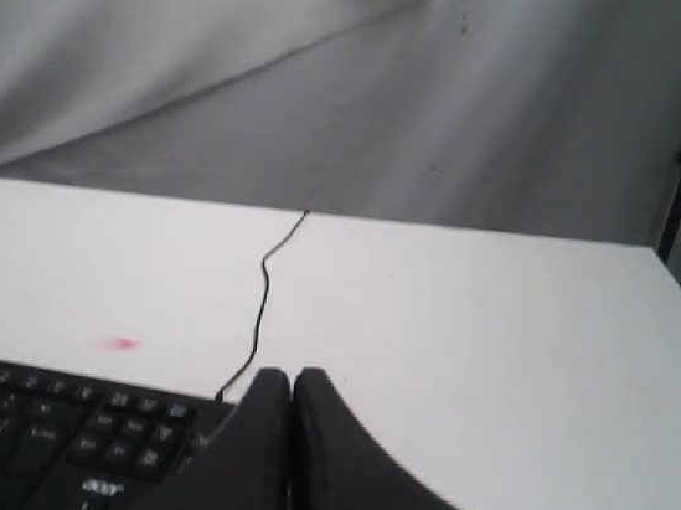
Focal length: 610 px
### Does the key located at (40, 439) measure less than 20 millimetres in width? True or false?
false

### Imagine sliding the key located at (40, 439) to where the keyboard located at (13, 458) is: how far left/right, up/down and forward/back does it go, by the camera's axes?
10 millimetres to the left, then 7 millimetres down, then 11 millimetres back

